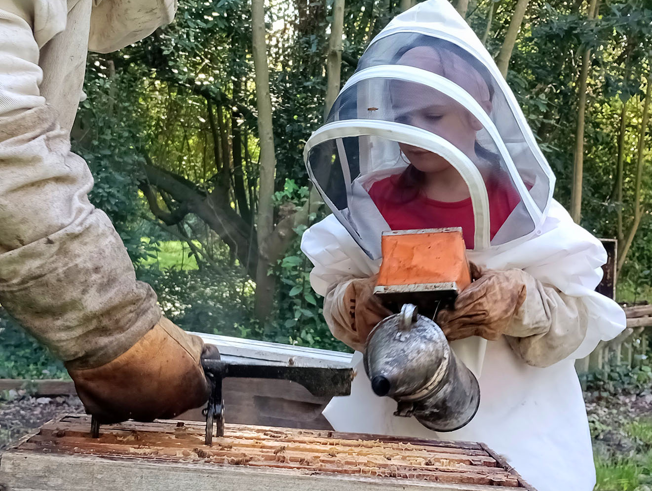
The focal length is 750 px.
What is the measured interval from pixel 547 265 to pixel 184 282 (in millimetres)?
4456

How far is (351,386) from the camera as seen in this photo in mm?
2043

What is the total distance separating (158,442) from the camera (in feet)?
4.32

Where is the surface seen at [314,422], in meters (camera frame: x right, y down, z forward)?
(-0.04, 0.65, 2.75)

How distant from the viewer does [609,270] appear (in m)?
5.88

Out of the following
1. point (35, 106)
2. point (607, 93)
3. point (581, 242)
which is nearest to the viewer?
point (35, 106)

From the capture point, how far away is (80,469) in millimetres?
1155

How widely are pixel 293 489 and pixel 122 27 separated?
3.17 ft

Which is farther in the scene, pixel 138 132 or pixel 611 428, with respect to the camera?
pixel 138 132

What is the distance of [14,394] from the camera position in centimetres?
477

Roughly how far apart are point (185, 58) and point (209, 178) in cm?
108

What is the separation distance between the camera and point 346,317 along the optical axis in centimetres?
197

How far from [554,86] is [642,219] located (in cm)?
192

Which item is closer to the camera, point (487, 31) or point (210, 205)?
point (487, 31)

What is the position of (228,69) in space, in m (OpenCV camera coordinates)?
(-0.85, -1.52, 6.38)

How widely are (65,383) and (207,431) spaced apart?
3795mm

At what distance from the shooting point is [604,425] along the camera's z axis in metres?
5.15

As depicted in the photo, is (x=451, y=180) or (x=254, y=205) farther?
(x=254, y=205)

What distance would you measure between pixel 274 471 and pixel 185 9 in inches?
211

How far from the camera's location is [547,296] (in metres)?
1.91

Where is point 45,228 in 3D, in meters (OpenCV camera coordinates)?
(-0.40, -0.03, 1.07)

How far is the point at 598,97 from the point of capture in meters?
6.34

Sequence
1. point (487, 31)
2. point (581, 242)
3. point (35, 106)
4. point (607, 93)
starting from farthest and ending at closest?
point (607, 93) > point (487, 31) > point (581, 242) > point (35, 106)
